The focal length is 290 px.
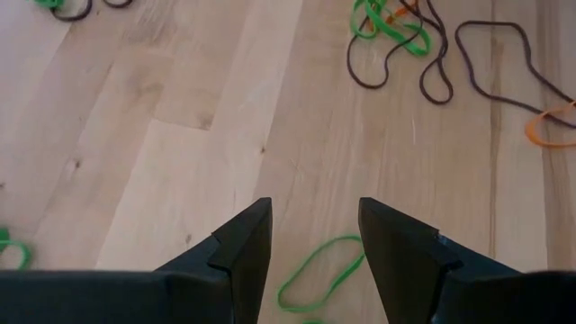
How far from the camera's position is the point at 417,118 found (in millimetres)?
250

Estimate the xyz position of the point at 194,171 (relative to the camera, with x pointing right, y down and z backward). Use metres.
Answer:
(-0.073, 0.005, -0.222)

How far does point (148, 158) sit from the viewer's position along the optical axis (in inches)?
8.72

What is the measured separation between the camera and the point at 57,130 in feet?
0.727

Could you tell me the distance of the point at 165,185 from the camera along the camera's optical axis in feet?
0.711

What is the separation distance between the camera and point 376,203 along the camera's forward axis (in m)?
0.101

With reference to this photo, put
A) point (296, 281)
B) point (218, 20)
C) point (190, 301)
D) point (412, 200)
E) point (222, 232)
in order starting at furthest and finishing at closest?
point (218, 20) > point (412, 200) > point (296, 281) > point (222, 232) > point (190, 301)

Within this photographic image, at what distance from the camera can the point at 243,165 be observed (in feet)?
0.742

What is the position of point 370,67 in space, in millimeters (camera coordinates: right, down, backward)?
(72, -87, -261)

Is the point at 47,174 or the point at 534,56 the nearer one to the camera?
the point at 47,174

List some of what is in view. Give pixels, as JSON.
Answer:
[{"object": "green band", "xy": [319, 275]}]

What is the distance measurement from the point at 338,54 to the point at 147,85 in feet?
0.547

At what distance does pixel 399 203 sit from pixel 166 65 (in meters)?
0.222

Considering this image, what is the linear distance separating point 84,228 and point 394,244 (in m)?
0.215

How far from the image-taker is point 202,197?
21.7cm

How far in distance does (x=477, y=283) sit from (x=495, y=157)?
0.243 m

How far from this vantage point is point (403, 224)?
0.082 m

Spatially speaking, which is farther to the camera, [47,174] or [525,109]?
[525,109]
